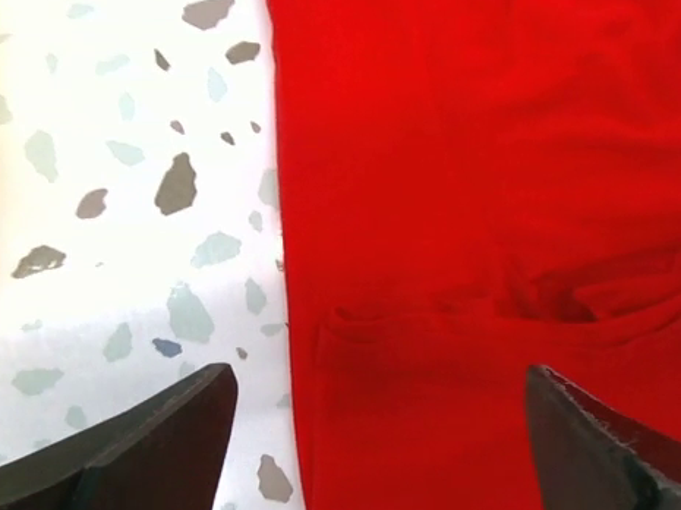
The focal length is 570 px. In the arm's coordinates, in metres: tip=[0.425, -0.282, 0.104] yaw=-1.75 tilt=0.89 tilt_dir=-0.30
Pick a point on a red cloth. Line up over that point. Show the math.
Red cloth: pixel (548, 126)
Where the gripper would land: (355, 350)
Error right in the image: about 0.080 m
Error up in the image: about 0.094 m
Image right, in the arm's axes = (cos(yaw), sin(yaw)) = (cos(-1.75), sin(-1.75)) = (-0.178, -0.984)
Image up, in the arm's axes = (-sin(yaw), cos(yaw)) = (0.984, -0.178)
Move = error right * image right + error up * image up = 0.080 * (-0.178, -0.984) + 0.094 * (0.984, -0.178) = (0.078, -0.095) m
New position = tip + move = (0.425, -0.282) + (0.078, -0.095) = (0.503, -0.377) m
Distance to move = sqrt(0.078^2 + (-0.095)^2) = 0.123 m
Lined up already (within 0.02 m)? 0.123 >= 0.02, so no
